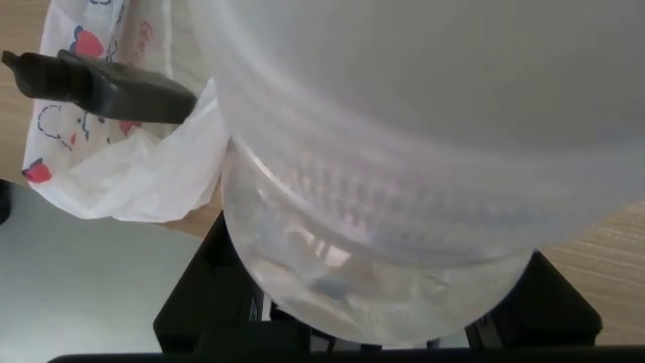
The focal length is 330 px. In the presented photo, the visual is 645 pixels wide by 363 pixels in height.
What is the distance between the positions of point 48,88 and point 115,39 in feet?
0.42

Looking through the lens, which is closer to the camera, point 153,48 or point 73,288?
point 153,48

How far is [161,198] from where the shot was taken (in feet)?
0.98

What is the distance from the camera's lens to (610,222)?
0.24 metres

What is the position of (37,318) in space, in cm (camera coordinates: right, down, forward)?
(-126.3, 60.9, 145.5)

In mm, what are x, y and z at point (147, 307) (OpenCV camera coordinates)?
(-685, 494, 1285)

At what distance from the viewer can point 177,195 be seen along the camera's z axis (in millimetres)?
307

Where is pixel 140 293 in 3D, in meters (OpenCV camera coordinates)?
(-0.717, 0.445, 1.293)

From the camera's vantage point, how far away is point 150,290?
1.28 meters

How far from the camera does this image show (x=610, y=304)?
0.804 feet

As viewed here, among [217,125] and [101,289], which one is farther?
[101,289]

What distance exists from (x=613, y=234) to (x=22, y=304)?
2.06 m

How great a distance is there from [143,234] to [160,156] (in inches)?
46.40

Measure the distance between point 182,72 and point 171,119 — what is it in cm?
5.2

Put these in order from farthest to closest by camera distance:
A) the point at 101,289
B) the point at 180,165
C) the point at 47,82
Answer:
the point at 101,289 > the point at 180,165 > the point at 47,82

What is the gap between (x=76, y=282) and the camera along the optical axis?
138.5cm

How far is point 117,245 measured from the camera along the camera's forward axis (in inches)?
51.88

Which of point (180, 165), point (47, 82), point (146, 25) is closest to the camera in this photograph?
point (47, 82)

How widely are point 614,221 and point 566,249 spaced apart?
0.04 meters

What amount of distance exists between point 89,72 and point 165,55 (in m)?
0.10

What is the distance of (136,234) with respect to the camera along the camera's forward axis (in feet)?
4.23

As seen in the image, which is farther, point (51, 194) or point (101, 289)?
point (101, 289)

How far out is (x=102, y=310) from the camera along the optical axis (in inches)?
53.09
